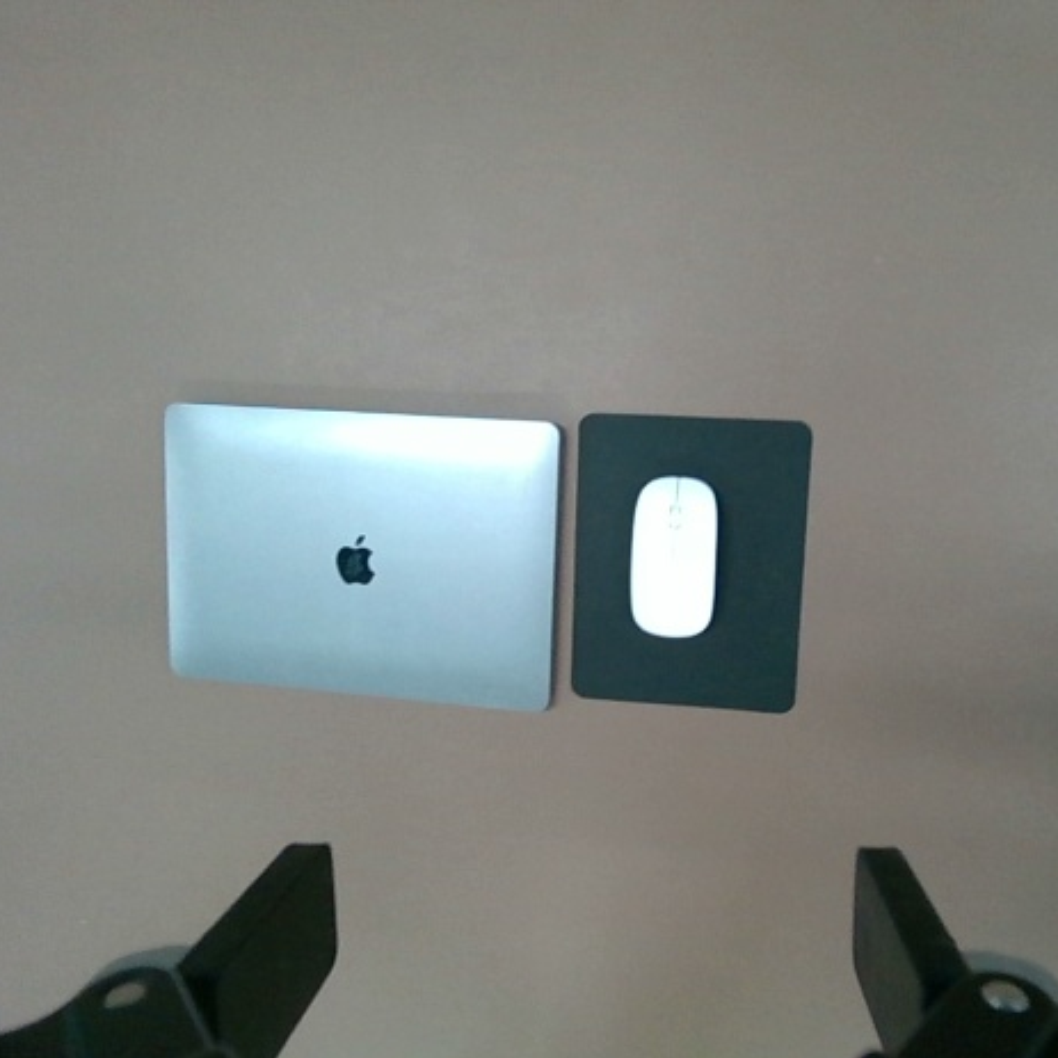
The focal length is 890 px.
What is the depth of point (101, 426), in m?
0.674
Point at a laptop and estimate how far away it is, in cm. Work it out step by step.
Position in the image: (359, 549)
Edge pixels: (351, 692), (365, 411)
Span in pixels = sqrt((365 - 351)**2 + (692 - 411)**2) = 281 px
Actual span ~ 21.1 cm
Distance from the camera = focal length * actual span / span in pixels = 890 * 21.1 / 281 = 66.8 cm
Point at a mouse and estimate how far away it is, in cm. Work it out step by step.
Position in the image: (675, 519)
Edge pixels: (674, 476), (674, 638)
Span in pixels = 638 - 476 = 162 px
Actual span ~ 11.5 cm
Distance from the camera = focal length * actual span / span in pixels = 890 * 11.5 / 162 = 63.2 cm
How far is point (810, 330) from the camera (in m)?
0.604
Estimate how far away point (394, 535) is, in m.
0.649
